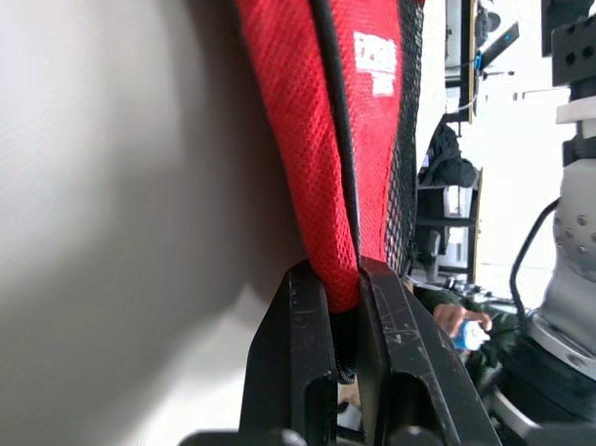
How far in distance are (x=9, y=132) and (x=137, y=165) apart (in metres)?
0.023

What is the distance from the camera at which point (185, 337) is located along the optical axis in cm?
9.9

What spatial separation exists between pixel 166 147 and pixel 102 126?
1.6cm

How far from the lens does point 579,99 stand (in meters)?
0.192

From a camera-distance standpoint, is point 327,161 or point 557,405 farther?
point 557,405

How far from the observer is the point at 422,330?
0.067m

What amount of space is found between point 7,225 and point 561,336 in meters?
0.267

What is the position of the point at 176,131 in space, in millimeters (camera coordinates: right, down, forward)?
(-29, -22, 91)

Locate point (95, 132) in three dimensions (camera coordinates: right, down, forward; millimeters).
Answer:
(-40, -18, 75)

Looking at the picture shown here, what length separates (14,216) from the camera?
0.066 metres

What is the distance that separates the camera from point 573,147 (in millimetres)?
201

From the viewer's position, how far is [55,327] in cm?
7.4

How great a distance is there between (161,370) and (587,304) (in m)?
0.225

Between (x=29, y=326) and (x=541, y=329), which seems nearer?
(x=29, y=326)

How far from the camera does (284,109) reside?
69 mm

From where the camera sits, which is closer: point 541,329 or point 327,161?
point 327,161

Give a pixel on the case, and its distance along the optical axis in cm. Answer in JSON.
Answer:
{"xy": [303, 120], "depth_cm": 6.9}

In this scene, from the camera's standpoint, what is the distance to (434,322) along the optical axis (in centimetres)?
6.9
